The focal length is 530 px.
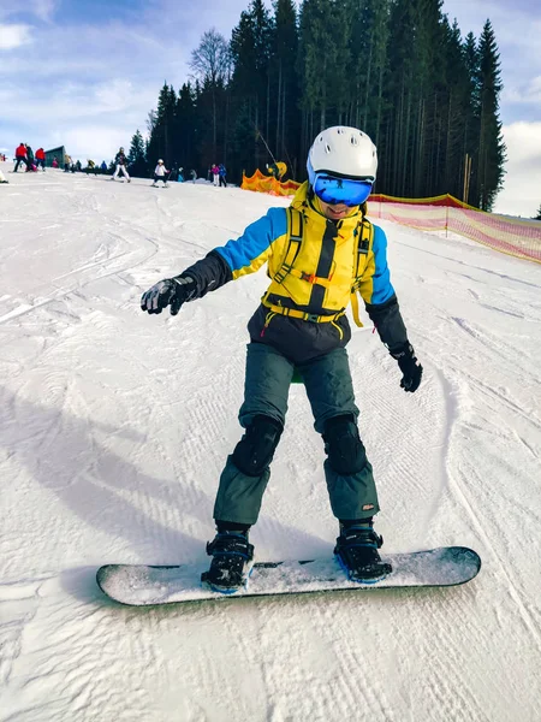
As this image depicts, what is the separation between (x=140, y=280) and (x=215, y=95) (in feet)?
165

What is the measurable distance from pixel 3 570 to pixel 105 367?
2.32 metres

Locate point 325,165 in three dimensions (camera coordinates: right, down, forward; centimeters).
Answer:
(23, -83, 227)

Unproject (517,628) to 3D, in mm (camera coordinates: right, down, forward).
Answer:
(916, 992, 1975)

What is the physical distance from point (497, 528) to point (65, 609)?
6.32 ft

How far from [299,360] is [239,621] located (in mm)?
1082

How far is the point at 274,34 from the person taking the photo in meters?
46.3

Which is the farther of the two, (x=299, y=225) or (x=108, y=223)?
(x=108, y=223)

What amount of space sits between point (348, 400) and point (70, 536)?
4.44 feet

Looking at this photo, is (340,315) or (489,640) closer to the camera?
(489,640)

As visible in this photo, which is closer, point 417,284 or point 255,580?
point 255,580

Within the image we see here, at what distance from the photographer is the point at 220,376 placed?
426 cm

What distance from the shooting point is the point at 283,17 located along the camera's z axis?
4528cm

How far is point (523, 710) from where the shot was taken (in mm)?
1677

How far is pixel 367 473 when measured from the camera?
2.23m

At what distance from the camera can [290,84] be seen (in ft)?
149

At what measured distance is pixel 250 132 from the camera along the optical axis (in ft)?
146

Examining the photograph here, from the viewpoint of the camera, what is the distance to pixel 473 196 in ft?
148

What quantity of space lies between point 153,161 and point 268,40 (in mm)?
21554

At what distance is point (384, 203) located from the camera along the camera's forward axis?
25.0 meters

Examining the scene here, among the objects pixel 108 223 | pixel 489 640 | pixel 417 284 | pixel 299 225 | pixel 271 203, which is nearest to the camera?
pixel 489 640

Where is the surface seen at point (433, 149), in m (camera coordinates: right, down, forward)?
(13.32, -17.25, 43.53)

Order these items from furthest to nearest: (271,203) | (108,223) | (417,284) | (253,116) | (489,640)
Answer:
(253,116), (271,203), (108,223), (417,284), (489,640)
